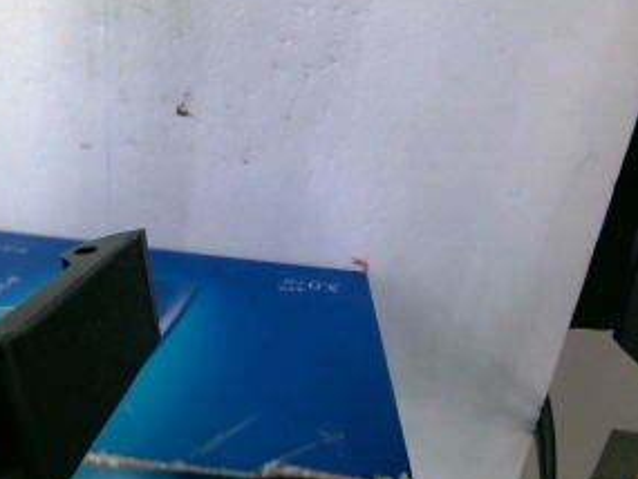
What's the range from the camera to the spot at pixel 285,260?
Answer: Its depth is about 29.8 centimeters.
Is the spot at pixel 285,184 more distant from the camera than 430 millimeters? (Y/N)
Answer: N
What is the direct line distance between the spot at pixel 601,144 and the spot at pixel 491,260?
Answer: Just about 9.3 centimeters.
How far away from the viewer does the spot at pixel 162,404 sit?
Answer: Around 16.4 centimeters.
